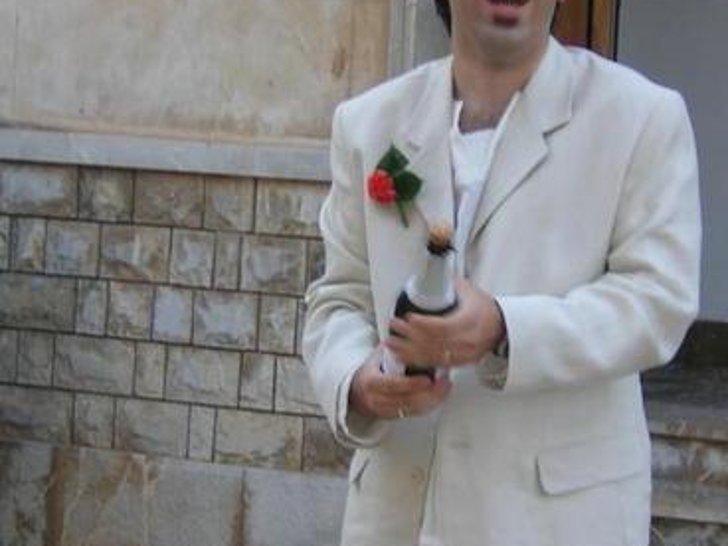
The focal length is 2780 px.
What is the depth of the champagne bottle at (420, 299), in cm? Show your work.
Edge pixels: (447, 228), (403, 374)
Physical span: about 18.4 cm
Span in pixels = sqrt((447 - 403)^2 + (374 - 228)^2) = 152 px
Depth = focal length * physical span / span in pixels = 2780 * 18.4 / 152 = 336.5 cm
